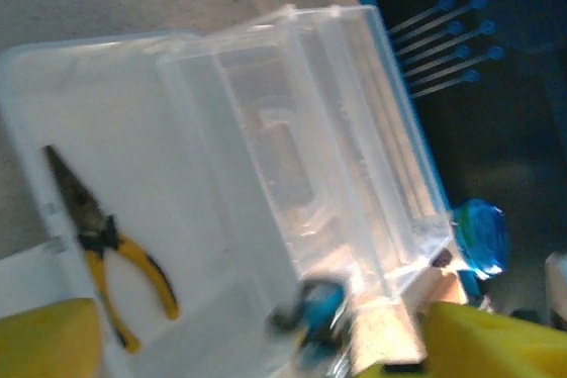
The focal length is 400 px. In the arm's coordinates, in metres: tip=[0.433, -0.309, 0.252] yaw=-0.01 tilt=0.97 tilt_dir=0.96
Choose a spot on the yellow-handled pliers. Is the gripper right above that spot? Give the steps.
Yellow-handled pliers: at (98, 233)
Going straight down, the gripper lands at: (45, 296)
Gap right in the image ~ 0.027 m
Gap up in the image ~ 0.044 m
Image right, in the arm's axes = (cos(yaw), sin(yaw)) = (cos(-0.01), sin(-0.01)) = (1.000, -0.010)
Image up, in the arm's axes = (-sin(yaw), cos(yaw)) = (0.010, 1.000)
Move = gap right * image right + gap up * image up = 0.027 * (1.000, -0.010) + 0.044 * (0.010, 1.000) = (0.027, 0.044) m
Goal = tip + move = (0.433, -0.309) + (0.027, 0.044) = (0.460, -0.265) m
Length of the move = sqrt(0.027**2 + 0.044**2) = 0.052 m
Lined up (within 0.02 m)? 0.052 >= 0.02, so no
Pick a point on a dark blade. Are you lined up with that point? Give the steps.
Dark blade: at (83, 207)
Going straight down, the gripper lands at: (45, 296)
Gap right in the image ~ 0.014 m
Gap up in the image ~ 0.062 m
Image right, in the arm's axes = (cos(yaw), sin(yaw)) = (cos(-0.01), sin(-0.01)) = (1.000, -0.010)
Image up, in the arm's axes = (-sin(yaw), cos(yaw)) = (0.010, 1.000)
Move = gap right * image right + gap up * image up = 0.014 * (1.000, -0.010) + 0.062 * (0.010, 1.000) = (0.015, 0.062) m
Goal = tip + move = (0.433, -0.309) + (0.015, 0.062) = (0.448, -0.247) m
Length of the move = sqrt(0.015**2 + 0.062**2) = 0.064 m
Lined up (within 0.02 m)? 0.064 >= 0.02, so no
